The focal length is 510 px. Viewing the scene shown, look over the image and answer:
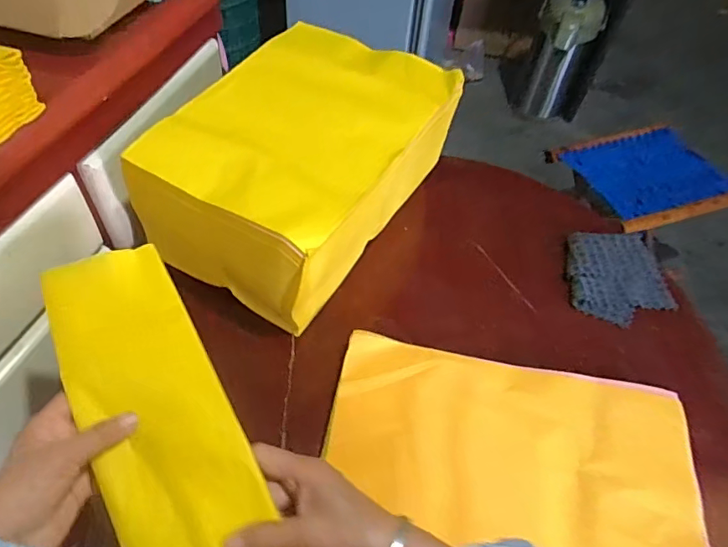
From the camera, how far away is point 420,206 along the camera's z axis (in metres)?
0.80

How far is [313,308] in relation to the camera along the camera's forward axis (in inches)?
24.26

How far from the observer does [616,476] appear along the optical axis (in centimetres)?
54.0

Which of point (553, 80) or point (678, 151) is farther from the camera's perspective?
point (553, 80)

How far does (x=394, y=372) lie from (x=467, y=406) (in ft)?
0.28

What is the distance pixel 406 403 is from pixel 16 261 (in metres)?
0.47

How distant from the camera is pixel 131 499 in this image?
1.154ft

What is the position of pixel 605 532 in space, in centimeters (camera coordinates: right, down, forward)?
(22.4, 24.5, 51.0)

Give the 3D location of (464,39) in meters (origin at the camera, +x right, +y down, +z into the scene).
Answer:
(0.394, -0.956, 2.198)

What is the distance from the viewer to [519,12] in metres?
1.98

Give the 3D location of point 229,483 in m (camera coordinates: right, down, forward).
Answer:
(-0.101, 0.157, 0.363)

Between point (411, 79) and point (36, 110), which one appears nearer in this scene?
point (36, 110)

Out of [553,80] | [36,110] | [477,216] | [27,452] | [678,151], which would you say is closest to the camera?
[27,452]

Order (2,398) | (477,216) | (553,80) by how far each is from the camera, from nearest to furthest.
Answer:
(2,398) → (477,216) → (553,80)

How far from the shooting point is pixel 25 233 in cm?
54.0

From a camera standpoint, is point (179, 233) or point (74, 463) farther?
point (179, 233)

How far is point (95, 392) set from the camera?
385mm

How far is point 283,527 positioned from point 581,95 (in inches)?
70.63

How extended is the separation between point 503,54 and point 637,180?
3.836ft

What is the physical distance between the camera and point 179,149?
0.56 meters

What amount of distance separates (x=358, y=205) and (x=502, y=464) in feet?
1.00

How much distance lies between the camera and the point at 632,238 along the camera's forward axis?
77.5 centimetres

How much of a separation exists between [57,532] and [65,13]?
56.1cm
